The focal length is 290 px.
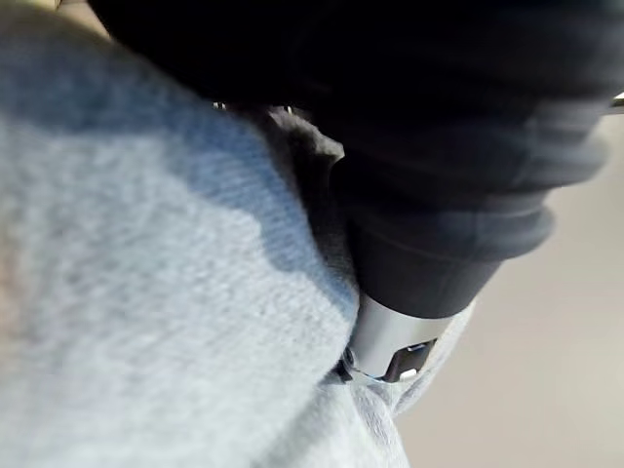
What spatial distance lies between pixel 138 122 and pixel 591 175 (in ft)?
0.31

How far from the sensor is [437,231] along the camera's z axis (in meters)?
0.07

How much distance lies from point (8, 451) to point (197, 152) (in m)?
0.06

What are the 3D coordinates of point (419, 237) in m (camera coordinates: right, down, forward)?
(0.023, -0.001, 0.070)

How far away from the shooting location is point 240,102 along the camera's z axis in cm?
7.2

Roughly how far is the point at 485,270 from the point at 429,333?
0.02 m

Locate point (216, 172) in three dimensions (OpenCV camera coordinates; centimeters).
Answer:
(-2.2, -1.5, 6.3)

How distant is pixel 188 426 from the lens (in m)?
0.07

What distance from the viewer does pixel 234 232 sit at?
66mm

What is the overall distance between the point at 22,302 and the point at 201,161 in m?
0.04

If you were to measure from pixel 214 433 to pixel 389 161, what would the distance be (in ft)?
0.24

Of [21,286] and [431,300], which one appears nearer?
[21,286]

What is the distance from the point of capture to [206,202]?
0.06m

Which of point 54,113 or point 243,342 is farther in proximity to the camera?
point 243,342

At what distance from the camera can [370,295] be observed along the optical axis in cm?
7.8

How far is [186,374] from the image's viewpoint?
6.2 centimetres

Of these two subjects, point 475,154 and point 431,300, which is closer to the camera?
point 475,154

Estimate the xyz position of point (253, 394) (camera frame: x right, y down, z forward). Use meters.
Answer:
(-0.017, 0.038, 0.074)

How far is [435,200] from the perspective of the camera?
0.07 meters

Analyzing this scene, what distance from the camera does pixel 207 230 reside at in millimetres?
62
